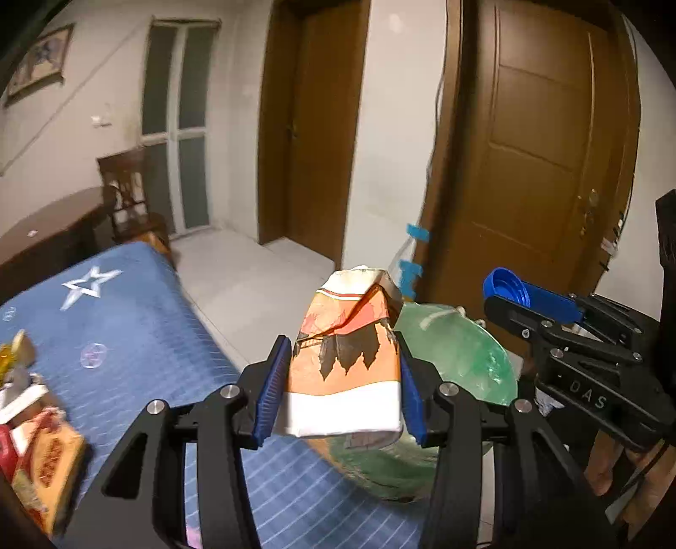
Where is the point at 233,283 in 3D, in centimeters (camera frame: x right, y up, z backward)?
(-75.7, -1.4, -173.7)

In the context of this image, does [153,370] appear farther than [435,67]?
No

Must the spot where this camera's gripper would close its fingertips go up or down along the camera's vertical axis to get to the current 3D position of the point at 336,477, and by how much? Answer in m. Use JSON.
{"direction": "down", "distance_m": 0.119}

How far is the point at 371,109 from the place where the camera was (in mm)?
1149

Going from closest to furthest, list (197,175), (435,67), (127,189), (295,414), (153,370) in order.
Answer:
1. (295,414)
2. (153,370)
3. (435,67)
4. (127,189)
5. (197,175)

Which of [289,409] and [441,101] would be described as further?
[441,101]

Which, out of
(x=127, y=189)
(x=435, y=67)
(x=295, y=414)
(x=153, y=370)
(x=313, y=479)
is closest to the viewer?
(x=295, y=414)

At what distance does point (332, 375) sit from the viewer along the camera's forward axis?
94mm

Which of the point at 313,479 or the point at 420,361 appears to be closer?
the point at 420,361

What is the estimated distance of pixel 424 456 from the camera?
20.7 cm

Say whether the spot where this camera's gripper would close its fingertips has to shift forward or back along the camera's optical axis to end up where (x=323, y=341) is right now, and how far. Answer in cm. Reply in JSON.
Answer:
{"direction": "back", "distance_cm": 2.6}

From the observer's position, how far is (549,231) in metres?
0.992

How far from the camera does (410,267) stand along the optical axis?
138.8cm

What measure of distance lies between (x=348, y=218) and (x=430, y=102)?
0.822m

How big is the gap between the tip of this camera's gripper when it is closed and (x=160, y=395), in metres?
0.208

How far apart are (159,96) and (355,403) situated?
2544 mm

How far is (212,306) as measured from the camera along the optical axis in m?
1.505

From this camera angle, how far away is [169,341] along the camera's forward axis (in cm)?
26.0

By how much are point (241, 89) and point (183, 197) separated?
1124 mm

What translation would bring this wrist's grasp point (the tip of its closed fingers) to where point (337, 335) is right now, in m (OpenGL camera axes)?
(-0.001, 0.013, 0.025)

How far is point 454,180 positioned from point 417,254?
0.465 meters

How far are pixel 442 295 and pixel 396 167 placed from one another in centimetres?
84.5

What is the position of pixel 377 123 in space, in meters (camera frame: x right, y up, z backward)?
(0.191, 0.819, -1.165)

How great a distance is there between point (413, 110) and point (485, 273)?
38.05 inches

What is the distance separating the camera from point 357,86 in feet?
3.709

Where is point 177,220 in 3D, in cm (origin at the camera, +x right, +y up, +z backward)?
(-156.0, 58.4, -208.3)

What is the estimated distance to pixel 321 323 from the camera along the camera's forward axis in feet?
0.368
